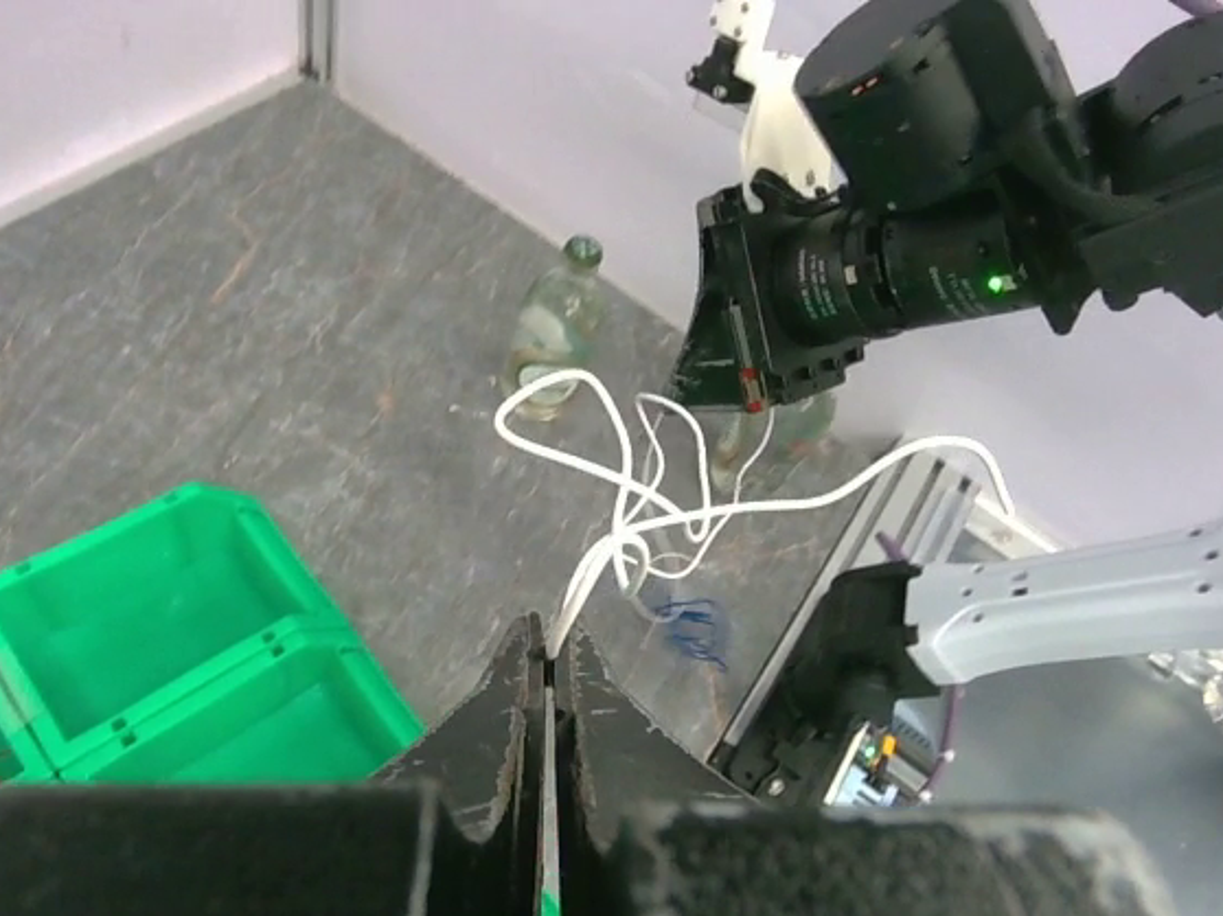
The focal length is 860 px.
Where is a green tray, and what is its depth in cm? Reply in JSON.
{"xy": [128, 614], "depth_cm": 56.0}
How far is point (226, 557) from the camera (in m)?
0.593
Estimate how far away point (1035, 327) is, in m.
0.694
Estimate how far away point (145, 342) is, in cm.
67.3
